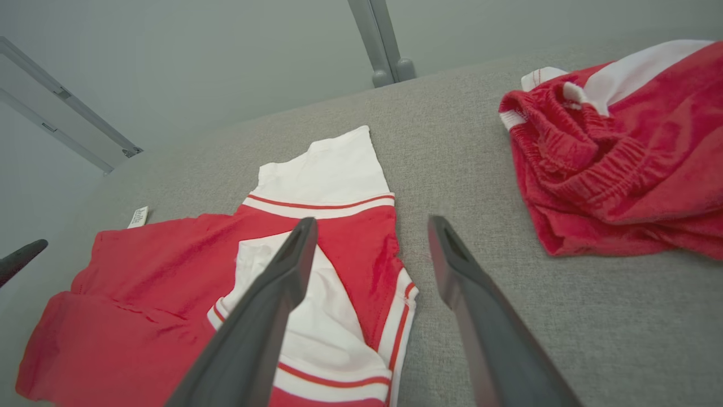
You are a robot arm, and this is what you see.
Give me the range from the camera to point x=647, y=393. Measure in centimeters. 11.7cm
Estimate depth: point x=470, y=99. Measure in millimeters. 277mm
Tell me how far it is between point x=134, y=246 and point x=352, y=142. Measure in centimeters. 28.5cm
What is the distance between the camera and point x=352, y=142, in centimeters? 29.3cm
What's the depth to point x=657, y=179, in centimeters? 12.4cm
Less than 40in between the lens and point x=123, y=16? Yes
